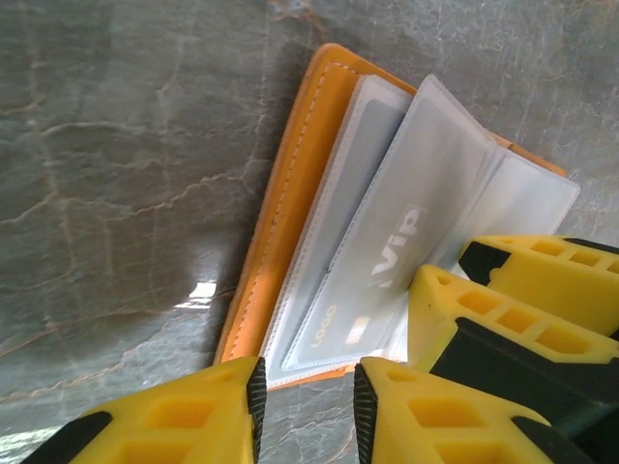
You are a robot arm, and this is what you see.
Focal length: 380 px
(1) In the left-right direction, how far is the orange wallet at (281,214) from the fingers?
Solution: left by 0.7 centimetres
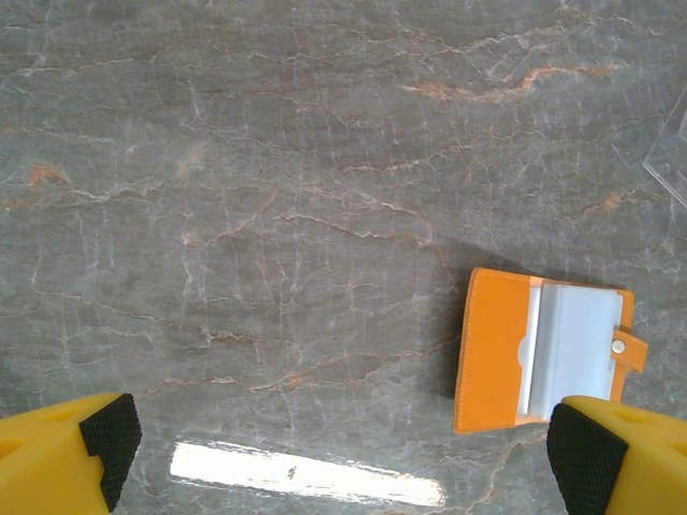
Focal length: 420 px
(2) In the left-right direction, how far is the card holder at (494,354) from the fingers?
(A) right by 9.7 centimetres
(B) left by 9.7 centimetres
Solution: (A)
